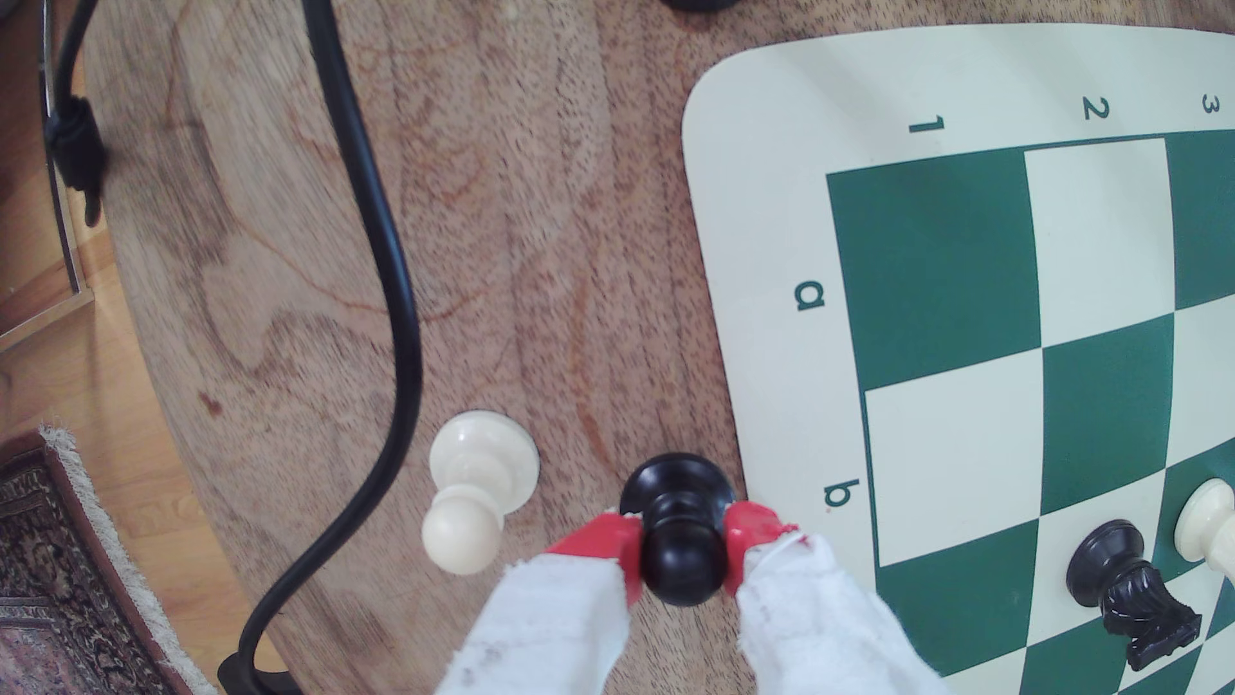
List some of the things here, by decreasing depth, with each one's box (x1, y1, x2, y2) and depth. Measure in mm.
- green white chessboard: [683, 25, 1235, 695]; 125 mm
- white chess pawn: [421, 411, 540, 575]; 124 mm
- black cable: [237, 0, 423, 695]; 86 mm
- black cable: [52, 0, 97, 113]; 77 mm

